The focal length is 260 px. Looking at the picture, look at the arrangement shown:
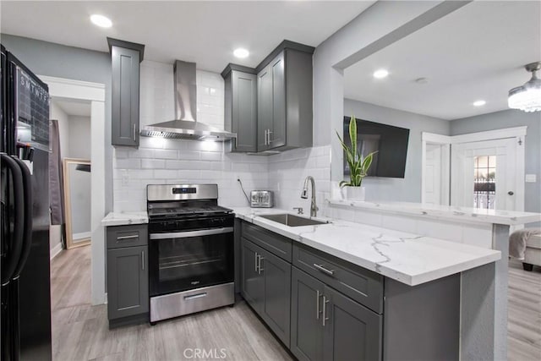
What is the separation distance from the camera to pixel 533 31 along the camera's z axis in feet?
7.43

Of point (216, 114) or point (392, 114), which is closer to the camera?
point (216, 114)

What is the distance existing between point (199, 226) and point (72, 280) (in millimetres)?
2037

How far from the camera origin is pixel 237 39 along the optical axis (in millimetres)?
2357

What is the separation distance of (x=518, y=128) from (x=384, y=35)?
4.46 m

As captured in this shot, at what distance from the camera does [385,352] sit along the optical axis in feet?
3.49

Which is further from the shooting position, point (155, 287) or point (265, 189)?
point (265, 189)

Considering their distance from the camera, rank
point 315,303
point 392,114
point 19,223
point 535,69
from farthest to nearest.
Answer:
point 392,114 > point 535,69 > point 315,303 > point 19,223

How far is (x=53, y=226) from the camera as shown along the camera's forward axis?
399 cm

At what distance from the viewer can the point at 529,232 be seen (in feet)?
11.7

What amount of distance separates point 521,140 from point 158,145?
5805 millimetres

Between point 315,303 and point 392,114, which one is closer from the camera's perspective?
point 315,303

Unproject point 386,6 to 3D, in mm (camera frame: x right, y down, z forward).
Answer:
(790, -1184, 1774)

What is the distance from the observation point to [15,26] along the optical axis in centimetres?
216

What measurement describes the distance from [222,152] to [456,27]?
2519 millimetres

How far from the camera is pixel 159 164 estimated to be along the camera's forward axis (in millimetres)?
2809

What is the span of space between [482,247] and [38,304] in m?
2.25

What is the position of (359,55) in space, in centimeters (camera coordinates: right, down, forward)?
(71, -100, 208)

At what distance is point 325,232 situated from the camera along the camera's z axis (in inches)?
65.6

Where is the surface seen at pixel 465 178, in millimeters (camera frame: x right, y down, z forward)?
(4000, -35, 5359)

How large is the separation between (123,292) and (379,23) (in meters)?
2.82

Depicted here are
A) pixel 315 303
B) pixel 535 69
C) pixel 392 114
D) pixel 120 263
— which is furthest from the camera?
pixel 392 114

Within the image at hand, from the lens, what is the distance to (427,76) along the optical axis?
3.26m
